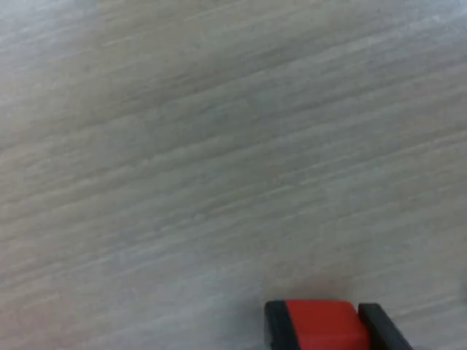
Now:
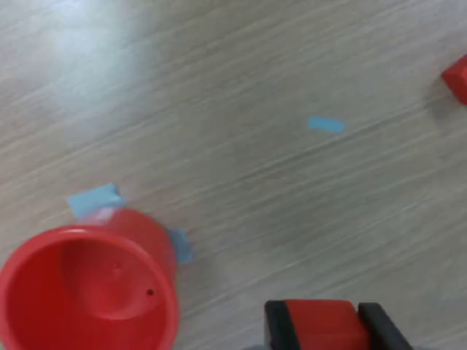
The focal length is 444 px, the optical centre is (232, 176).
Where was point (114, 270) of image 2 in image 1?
out of view
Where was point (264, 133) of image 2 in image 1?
[195, 320]
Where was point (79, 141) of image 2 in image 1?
out of view
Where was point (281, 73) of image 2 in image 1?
[230, 228]
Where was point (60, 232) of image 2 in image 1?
out of view
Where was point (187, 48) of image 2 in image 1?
[69, 176]
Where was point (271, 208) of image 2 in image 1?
out of view
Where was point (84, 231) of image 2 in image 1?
out of view
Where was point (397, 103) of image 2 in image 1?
[420, 292]
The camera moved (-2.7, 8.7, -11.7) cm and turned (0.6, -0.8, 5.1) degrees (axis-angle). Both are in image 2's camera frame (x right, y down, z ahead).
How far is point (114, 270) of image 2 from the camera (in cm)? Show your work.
In image 1: out of view, so can't triangulate
Depth by eye ≈ 30.0 cm
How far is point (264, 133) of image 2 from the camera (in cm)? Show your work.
In image 1: (195, 320)
Lens distortion: small
Corrected for the turn = (195, 320) rotated by (-0.6, 0.8, -5.1) degrees = (214, 327)
Parallax in y = 327 − 133 = 194 px
Pixels from centre = 327 − 176 = 151 px
Depth = (focal length × move down − pixels from centre × move ahead) / parallax = (444 × 8.7 − 151 × (-11.7)) / 194 = (3862.8 − (-1766.7)) / 194 = 5629.5 / 194 = 29.0 cm
